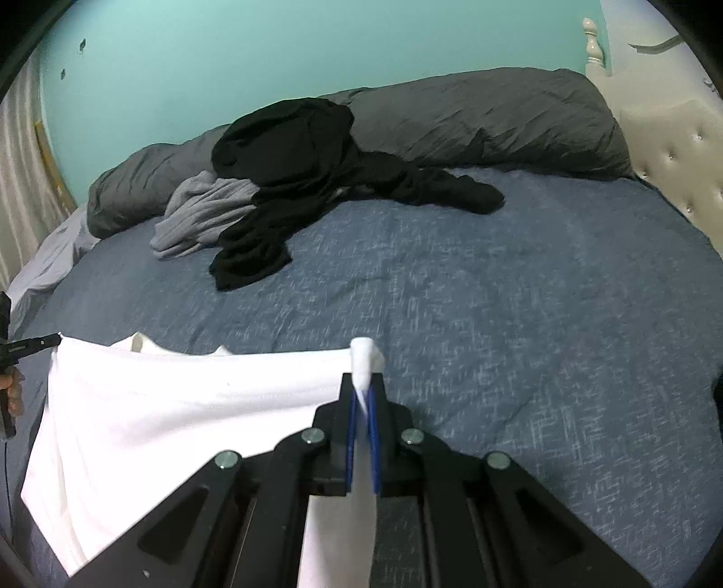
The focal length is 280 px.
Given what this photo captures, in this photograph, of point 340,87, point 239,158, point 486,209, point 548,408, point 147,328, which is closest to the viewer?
point 548,408

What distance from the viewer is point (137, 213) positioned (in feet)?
2.092

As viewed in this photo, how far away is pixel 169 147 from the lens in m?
0.685

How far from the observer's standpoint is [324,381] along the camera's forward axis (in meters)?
0.148

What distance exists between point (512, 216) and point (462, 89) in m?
0.366

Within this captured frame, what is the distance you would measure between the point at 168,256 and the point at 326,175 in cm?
34.1

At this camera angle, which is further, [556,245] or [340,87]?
[340,87]

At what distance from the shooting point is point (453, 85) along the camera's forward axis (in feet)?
1.532

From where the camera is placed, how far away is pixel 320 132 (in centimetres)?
47.8

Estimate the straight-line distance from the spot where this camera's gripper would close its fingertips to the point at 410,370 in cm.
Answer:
10.0

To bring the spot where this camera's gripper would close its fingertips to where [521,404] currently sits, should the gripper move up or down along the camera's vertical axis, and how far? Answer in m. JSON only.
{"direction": "down", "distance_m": 0.035}

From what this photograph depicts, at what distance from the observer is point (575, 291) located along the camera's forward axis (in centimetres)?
25.1

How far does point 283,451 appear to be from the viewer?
0.069 m

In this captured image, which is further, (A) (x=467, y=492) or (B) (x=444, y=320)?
(B) (x=444, y=320)

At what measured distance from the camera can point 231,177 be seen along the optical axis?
1.605ft

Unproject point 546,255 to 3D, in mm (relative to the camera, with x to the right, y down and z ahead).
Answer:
(241, -73, 302)

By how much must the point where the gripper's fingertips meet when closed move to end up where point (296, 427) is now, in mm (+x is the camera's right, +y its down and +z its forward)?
(-35, 24, 4)

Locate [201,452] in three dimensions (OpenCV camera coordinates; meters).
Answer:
(-0.096, 0.084, 0.131)

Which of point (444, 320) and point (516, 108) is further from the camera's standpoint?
point (516, 108)

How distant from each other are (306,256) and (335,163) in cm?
21.4

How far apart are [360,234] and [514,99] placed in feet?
1.626

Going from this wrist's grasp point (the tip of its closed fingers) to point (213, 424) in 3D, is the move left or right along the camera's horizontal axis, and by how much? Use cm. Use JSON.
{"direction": "left", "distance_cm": 9.1}

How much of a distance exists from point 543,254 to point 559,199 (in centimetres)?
21.6

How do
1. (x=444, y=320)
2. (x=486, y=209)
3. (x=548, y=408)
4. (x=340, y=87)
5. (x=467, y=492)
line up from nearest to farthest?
(x=467, y=492), (x=548, y=408), (x=444, y=320), (x=486, y=209), (x=340, y=87)

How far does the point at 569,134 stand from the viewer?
0.384 metres

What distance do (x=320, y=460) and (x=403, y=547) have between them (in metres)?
0.122

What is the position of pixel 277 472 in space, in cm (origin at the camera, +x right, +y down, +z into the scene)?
(-2.2, 4.2, 6.1)
